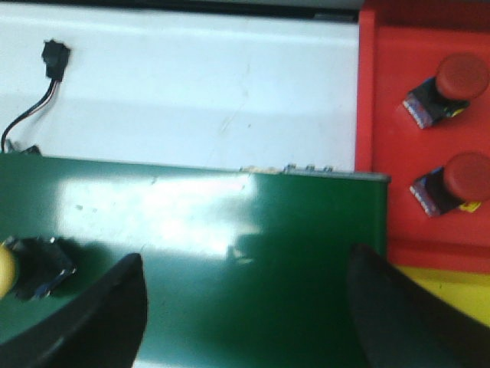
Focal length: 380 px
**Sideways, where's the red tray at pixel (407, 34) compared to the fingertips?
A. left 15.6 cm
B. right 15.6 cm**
B

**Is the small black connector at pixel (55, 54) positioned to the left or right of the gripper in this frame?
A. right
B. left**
B

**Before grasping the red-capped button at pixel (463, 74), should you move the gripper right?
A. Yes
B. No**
A

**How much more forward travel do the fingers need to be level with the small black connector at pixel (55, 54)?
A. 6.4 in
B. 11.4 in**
B

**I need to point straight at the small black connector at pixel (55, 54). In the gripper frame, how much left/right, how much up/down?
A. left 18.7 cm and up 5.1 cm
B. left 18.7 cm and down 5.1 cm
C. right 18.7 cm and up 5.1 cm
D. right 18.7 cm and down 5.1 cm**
A

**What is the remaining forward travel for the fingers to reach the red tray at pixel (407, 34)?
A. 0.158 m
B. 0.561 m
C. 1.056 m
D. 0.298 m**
D

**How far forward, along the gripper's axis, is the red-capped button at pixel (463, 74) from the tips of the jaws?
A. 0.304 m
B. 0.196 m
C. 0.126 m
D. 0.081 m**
B

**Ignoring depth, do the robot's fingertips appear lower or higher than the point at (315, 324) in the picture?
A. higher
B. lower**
A

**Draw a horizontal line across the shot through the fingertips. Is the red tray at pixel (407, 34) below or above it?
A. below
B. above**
B

